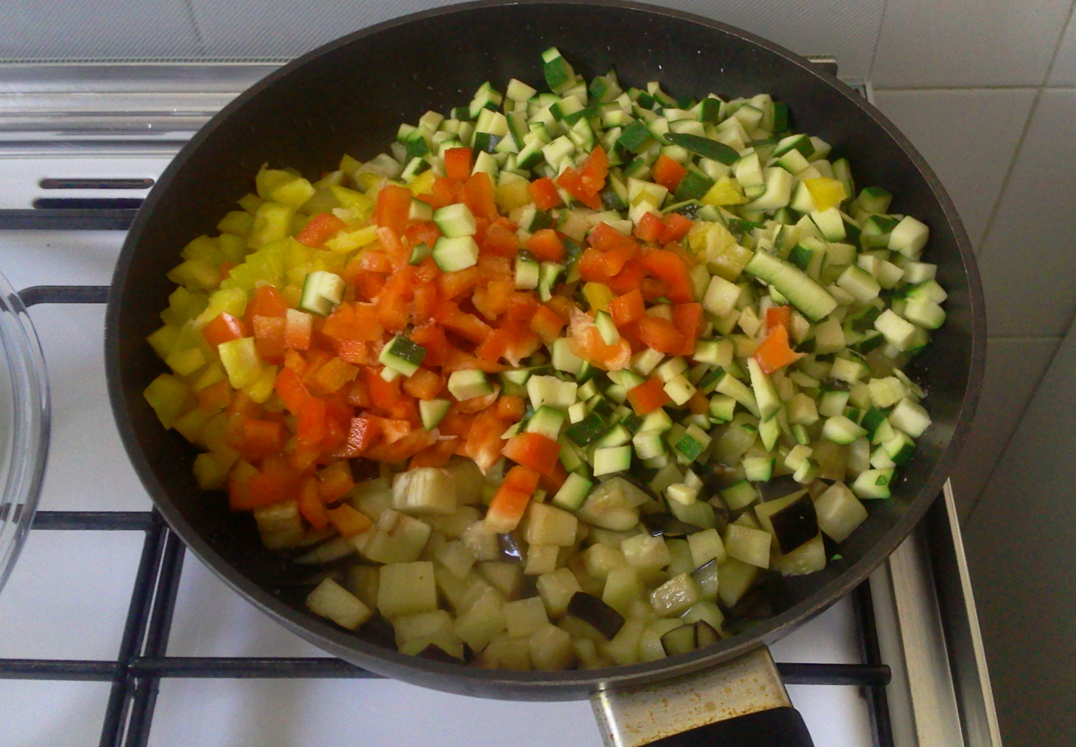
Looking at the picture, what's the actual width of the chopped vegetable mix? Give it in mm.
approx. 255 mm

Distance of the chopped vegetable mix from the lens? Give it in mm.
approx. 365 mm

